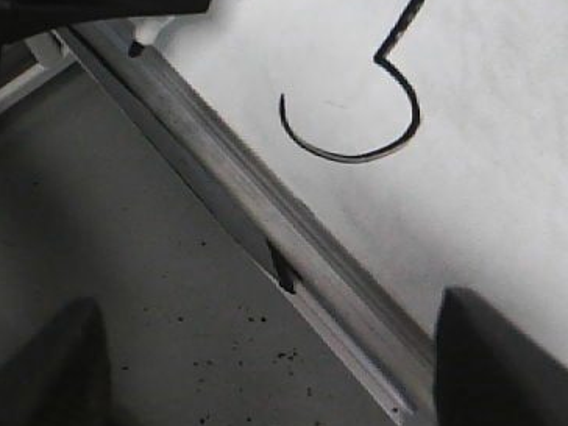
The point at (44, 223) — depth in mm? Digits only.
1300
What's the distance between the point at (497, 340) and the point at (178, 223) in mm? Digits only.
1155
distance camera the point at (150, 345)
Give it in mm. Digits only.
1201
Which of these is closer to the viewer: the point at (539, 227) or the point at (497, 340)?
point at (497, 340)
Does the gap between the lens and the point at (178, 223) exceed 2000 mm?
No
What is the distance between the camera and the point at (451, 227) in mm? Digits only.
238
